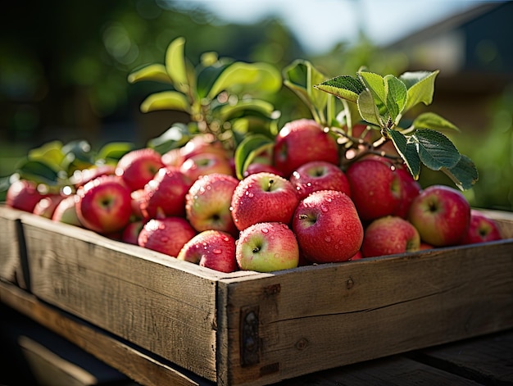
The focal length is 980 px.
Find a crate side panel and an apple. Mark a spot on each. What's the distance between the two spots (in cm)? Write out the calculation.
Crate side panel: at (125, 293), depth ≈ 100.0 cm
Apple: at (328, 227), depth ≈ 94.6 cm
Difference across the image ≈ 21.5 cm
Depth difference = 100.0 − 94.6 = 5.4 cm
Total distance = √(difference across the image² + depth difference²) = √(21.5² + 5.4²) = 22.2 cm
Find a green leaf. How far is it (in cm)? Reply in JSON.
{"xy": [247, 79], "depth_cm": 128.8}
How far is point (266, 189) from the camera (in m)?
1.002
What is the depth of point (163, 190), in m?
1.082
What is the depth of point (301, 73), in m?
1.145
